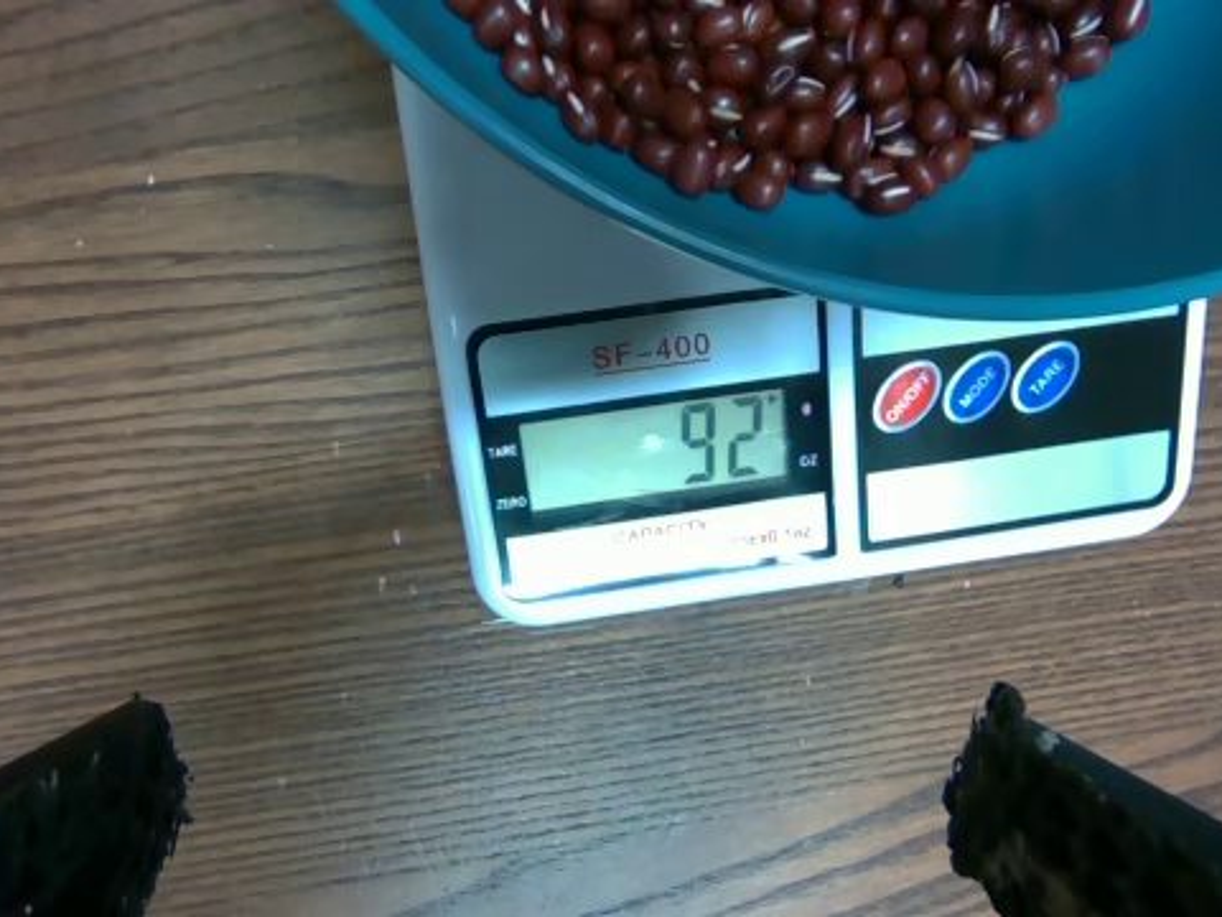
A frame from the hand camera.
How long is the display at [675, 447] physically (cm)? ~5 cm.
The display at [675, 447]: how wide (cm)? ~2 cm.
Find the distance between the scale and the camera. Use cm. ~16 cm.
